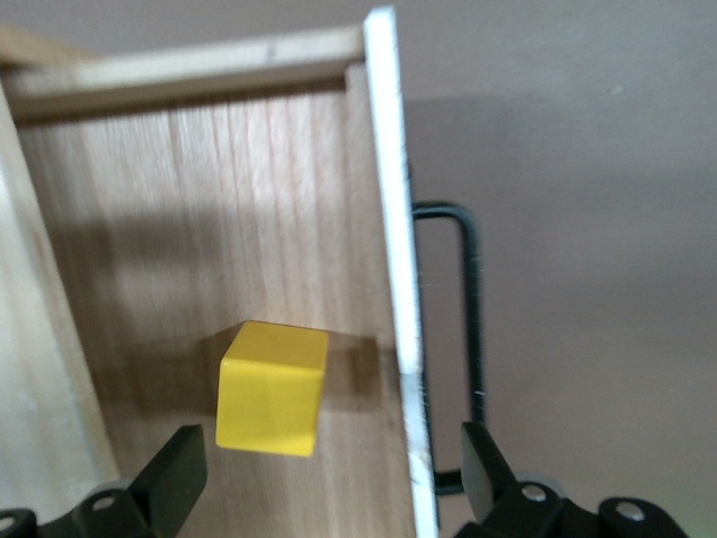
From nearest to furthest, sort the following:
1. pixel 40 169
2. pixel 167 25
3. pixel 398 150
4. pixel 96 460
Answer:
pixel 398 150 → pixel 96 460 → pixel 40 169 → pixel 167 25

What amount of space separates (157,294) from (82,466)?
81 mm

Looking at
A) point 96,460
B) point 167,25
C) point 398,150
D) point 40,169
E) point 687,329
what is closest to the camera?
point 398,150

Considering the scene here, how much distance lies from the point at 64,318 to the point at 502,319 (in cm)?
31.5

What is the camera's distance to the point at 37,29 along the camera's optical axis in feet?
1.071

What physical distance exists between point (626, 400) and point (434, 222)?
24.0cm

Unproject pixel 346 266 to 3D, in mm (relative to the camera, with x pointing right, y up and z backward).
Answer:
(-6, 1, -213)

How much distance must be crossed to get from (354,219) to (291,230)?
3.1cm

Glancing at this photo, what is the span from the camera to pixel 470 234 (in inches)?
7.65

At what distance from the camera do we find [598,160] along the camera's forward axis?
333mm

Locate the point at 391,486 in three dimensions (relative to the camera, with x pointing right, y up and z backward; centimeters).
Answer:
(1.8, -12.0, -23.9)

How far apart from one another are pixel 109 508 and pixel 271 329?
117 millimetres

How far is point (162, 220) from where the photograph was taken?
21.1 centimetres

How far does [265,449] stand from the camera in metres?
0.191

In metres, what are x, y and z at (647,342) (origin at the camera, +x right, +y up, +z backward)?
(0.249, -0.063, -0.370)

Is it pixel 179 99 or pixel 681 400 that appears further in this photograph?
pixel 681 400

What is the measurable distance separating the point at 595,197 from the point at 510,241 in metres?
0.073

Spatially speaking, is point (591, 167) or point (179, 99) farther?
point (591, 167)

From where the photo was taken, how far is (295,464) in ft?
0.802

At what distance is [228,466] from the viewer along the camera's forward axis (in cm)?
24.6

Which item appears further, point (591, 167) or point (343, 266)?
point (591, 167)

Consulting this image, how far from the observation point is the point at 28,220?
0.502ft

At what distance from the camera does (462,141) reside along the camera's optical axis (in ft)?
1.100
